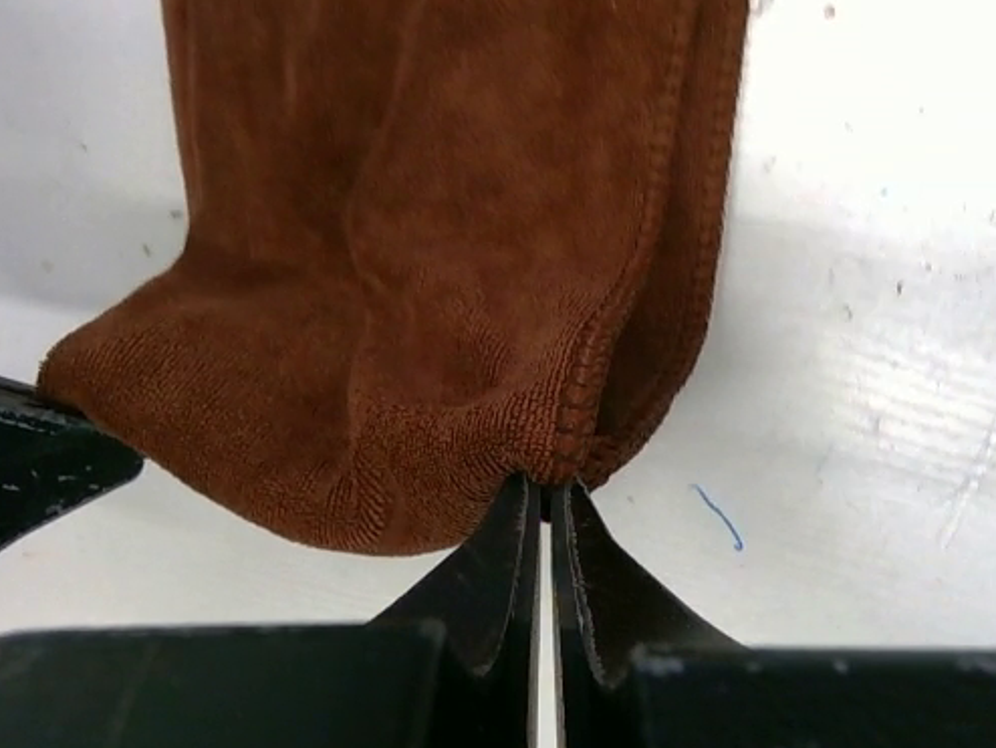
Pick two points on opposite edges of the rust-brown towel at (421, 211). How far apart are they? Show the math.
True size ≈ 14.4 cm
Edge pixels: (186, 184), (716, 246)
Size in the image = √((716 − 186)² + (246 − 184)²) = 534 px
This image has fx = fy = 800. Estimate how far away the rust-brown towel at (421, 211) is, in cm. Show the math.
Distance = focal length × true size ÷ size in the image = 800 × 14.4 ÷ 534 = 21.6 cm
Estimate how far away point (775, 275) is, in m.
0.204
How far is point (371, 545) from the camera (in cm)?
16.4
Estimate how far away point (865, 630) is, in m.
0.230
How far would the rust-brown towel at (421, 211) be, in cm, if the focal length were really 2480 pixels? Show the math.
Distance = focal length × true size ÷ size in the image = 2480 × 14.4 ÷ 534 = 66.9 cm
